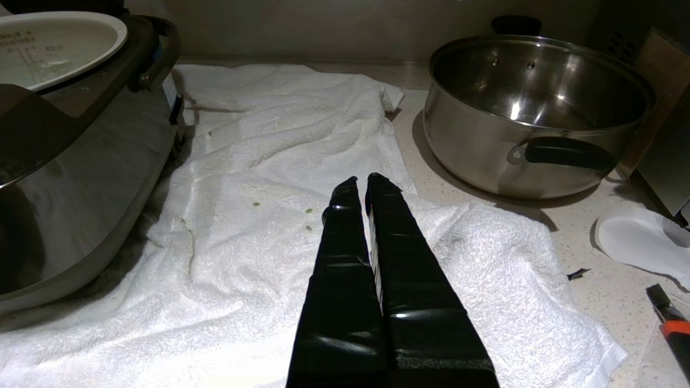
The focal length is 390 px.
**Tell me the distance from the viewpoint to the point at (441, 188).
A. 89 cm
B. 49 cm
C. 15 cm
D. 27 cm**
B

**What distance is the point at (321, 159) from the camera at?
A. 96 cm
B. 51 cm
C. 180 cm**
B

**Of the point at (169, 305) and the point at (516, 160), which sits deeper in the scene?
A. the point at (169, 305)
B. the point at (516, 160)**
B

**So how far is the point at (441, 188) from the point at (321, 159)?
A. 16 cm
B. 35 cm**
A

**How far does the point at (412, 114) lie from the point of view of this shot?
A. 61 cm
B. 40 cm
C. 27 cm**
A

